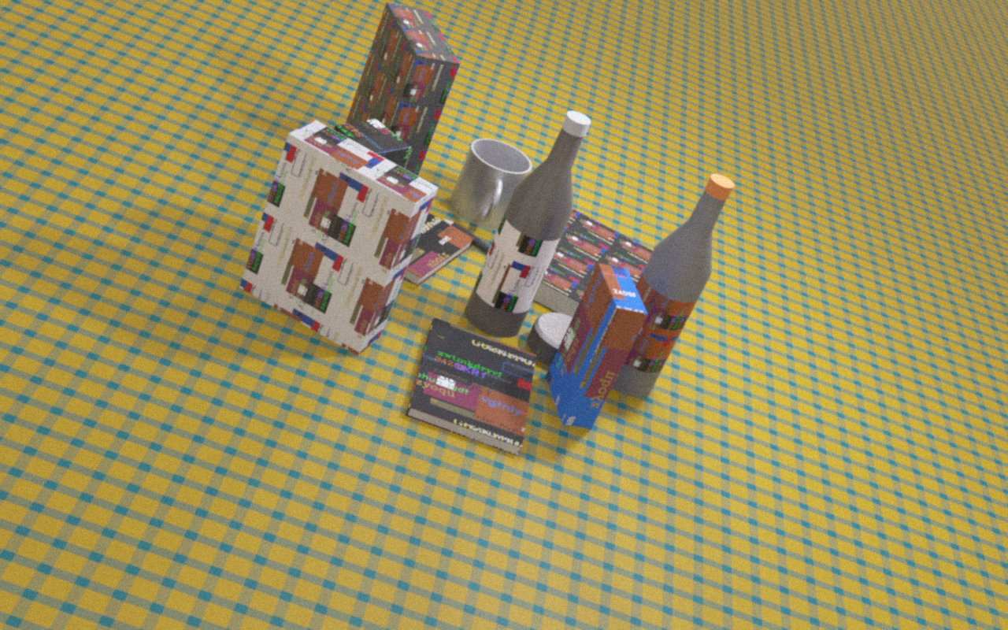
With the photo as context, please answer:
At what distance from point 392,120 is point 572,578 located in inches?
29.80

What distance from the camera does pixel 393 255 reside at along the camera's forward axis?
5.558ft

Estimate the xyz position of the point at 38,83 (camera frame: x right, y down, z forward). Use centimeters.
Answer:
(-62.1, -30.8, 201.9)

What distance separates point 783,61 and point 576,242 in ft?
4.123

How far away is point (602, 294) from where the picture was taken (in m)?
1.757

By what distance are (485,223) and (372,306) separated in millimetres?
432

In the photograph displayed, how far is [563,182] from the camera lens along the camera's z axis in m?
1.810

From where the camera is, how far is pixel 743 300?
2.231m

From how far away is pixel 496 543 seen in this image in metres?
1.579

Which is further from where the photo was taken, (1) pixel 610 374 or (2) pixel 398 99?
(2) pixel 398 99

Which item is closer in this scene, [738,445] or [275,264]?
[275,264]

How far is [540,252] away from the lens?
6.051 ft

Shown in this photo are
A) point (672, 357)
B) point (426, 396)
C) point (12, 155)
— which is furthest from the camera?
point (672, 357)

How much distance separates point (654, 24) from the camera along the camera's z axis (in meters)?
3.093

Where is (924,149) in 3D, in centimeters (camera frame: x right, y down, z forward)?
(85.0, -33.5, 305.8)

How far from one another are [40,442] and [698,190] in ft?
4.367

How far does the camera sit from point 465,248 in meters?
2.061

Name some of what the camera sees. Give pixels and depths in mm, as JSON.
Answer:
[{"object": "box", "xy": [336, 236], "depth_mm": 1714}]
